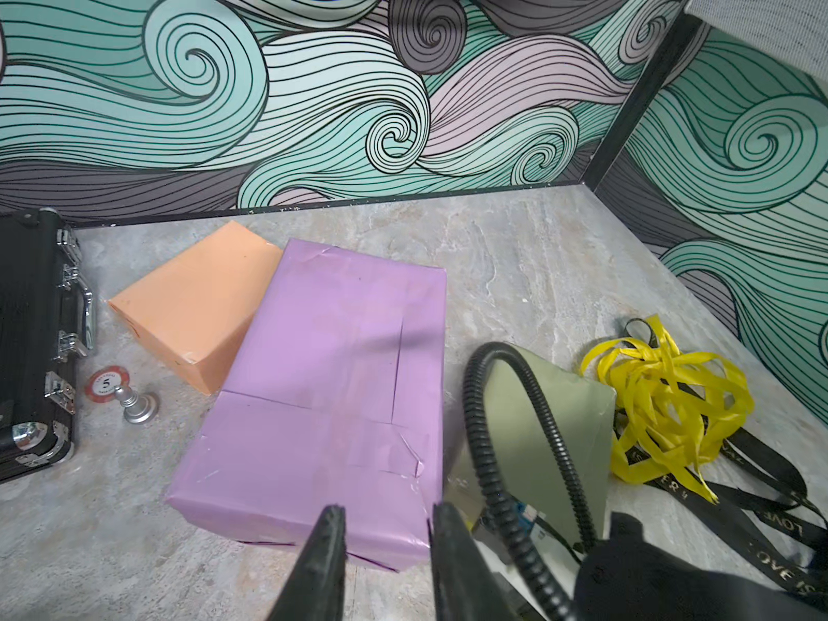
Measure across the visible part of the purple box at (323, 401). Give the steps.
Real size ~ 16.1 cm
Edges: (225, 381), (441, 425)
Apparent size = sqrt((441 - 225)**2 + (425 - 381)**2) = 220 px
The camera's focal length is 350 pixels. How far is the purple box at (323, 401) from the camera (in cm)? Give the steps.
Depth = focal length * real size / apparent size = 350 * 16.1 / 220 = 25.6 cm
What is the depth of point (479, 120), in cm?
62.5
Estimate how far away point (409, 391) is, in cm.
26.9
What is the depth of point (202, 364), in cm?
33.8
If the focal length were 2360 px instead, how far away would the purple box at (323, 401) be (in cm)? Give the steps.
Depth = focal length * real size / apparent size = 2360 * 16.1 / 220 = 172.7 cm
